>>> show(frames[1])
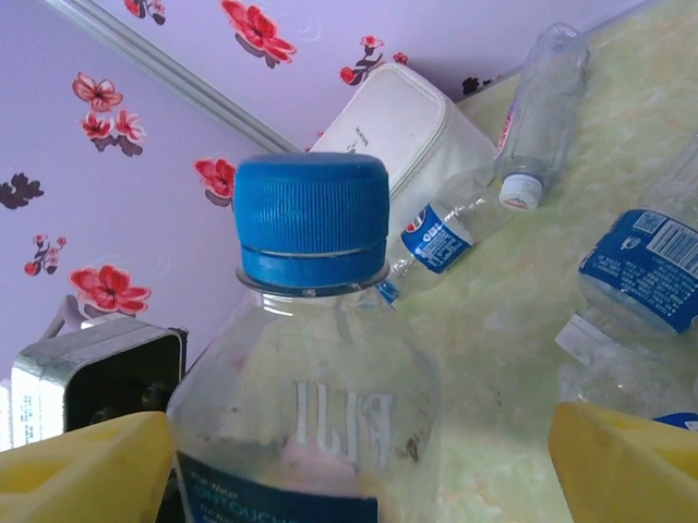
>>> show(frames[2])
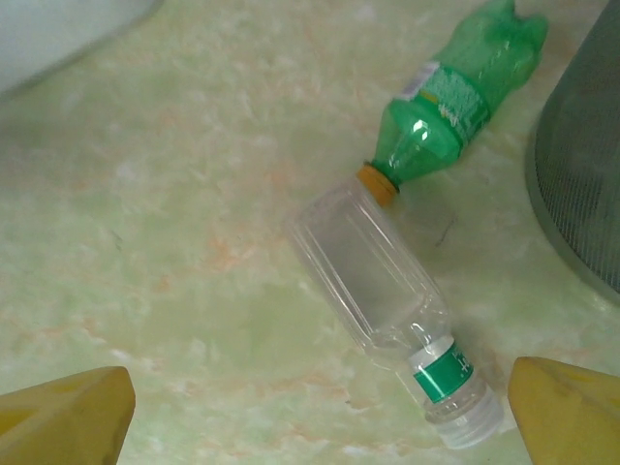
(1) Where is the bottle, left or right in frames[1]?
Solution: right
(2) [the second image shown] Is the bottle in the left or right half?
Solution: right
